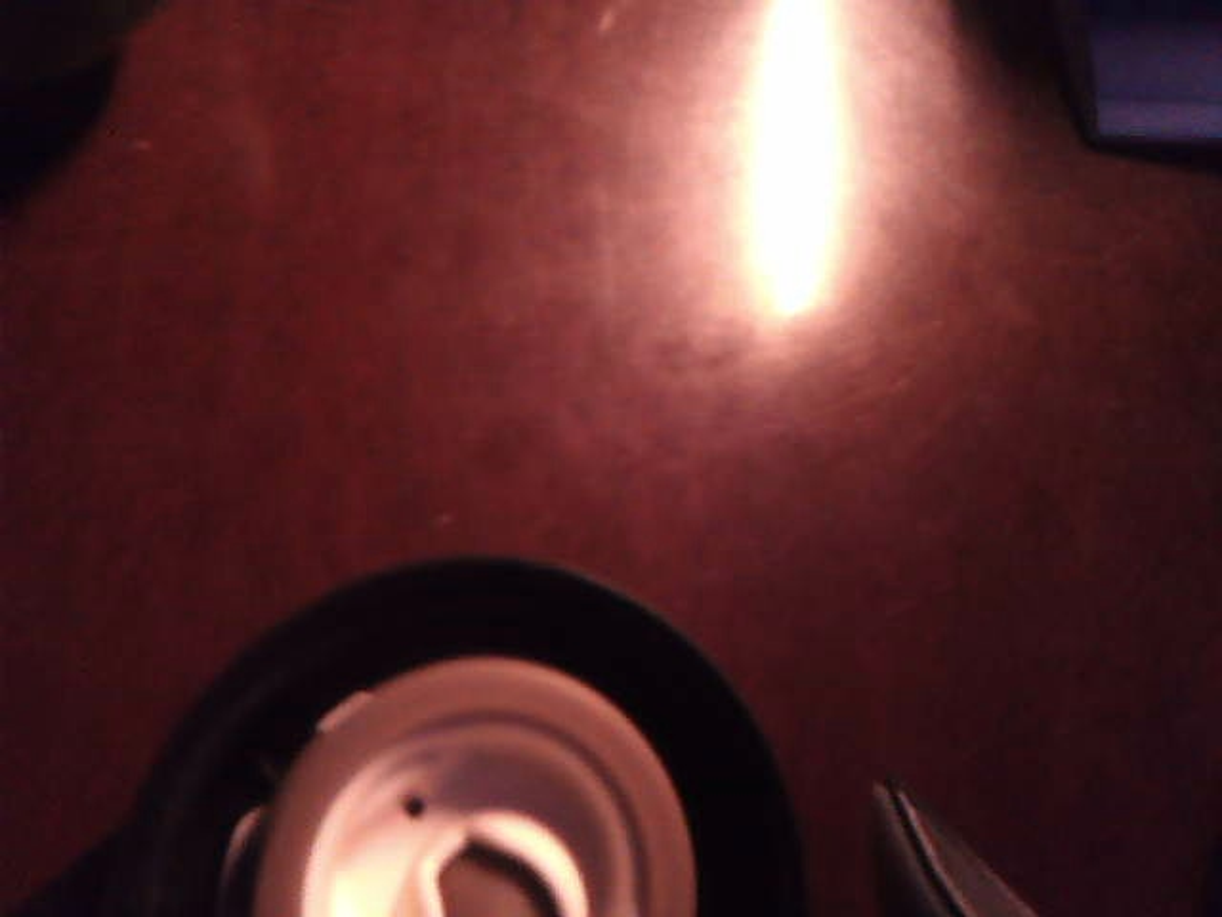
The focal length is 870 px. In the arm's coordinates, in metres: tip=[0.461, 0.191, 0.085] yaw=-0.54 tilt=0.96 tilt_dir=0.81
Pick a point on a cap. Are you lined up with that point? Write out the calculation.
Cap: pixel (480, 767)
Spot straight below the gripper: (540, 793)
Gap right in the picture ≈ -0.008 m
Gap up in the picture ≈ 0.002 m
Picture right, in the arm's axes = (cos(yaw), sin(yaw)) = (cos(-0.54), sin(-0.54)) = (0.858, -0.514)
Picture up, in the arm's axes = (-sin(yaw), cos(yaw)) = (0.514, 0.858)
Move = gap right × picture right + gap up × picture up = -0.008 × (0.858, -0.514) + 0.002 × (0.514, 0.858) = (-0.006, 0.006) m
Target = tip + move = (0.461, 0.191) + (-0.006, 0.006) = (0.455, 0.197) m
Distance to move = √((-0.006)² + 0.006²) = 0.008 m
Lined up (within 0.02 m)? 0.008 < 0.02, so yes
